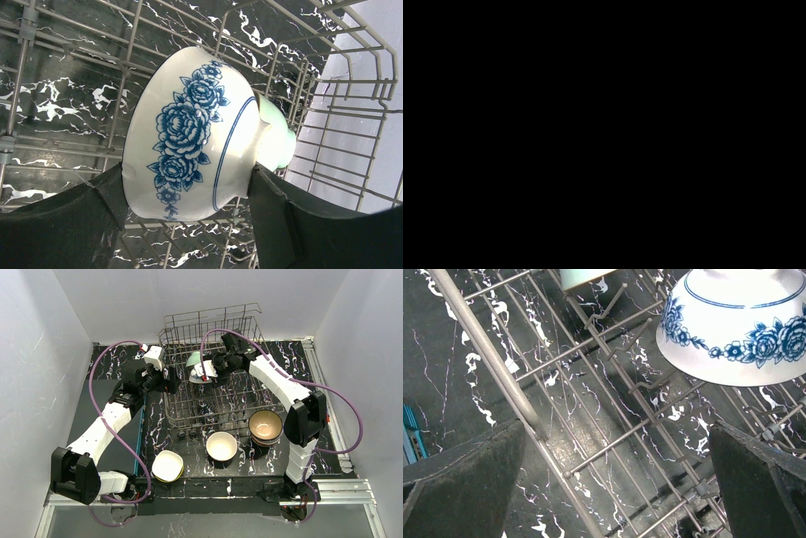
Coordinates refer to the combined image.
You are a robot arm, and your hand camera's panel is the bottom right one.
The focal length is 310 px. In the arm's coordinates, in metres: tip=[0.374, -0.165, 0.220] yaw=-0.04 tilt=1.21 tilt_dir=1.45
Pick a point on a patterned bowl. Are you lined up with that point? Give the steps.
Patterned bowl: at (742, 321)
Going straight down, the gripper lands at: (581, 463)
Error right in the picture ≈ 0.073 m
Error up in the picture ≈ 0.062 m
Picture right, in the arm's axes = (cos(yaw), sin(yaw)) = (cos(-0.04), sin(-0.04)) = (0.999, -0.040)
Picture up, in the arm's axes = (-sin(yaw), cos(yaw)) = (0.040, 0.999)
Move = error right × picture right + error up × picture up = 0.073 × (0.999, -0.040) + 0.062 × (0.040, 0.999) = (0.075, 0.059) m
New position = tip + move = (0.374, -0.165) + (0.075, 0.059) = (0.449, -0.106) m
Length of the move = √(0.075² + 0.059²) = 0.095 m
Lined up (within 0.02 m)? 0.095 ≥ 0.02, so no
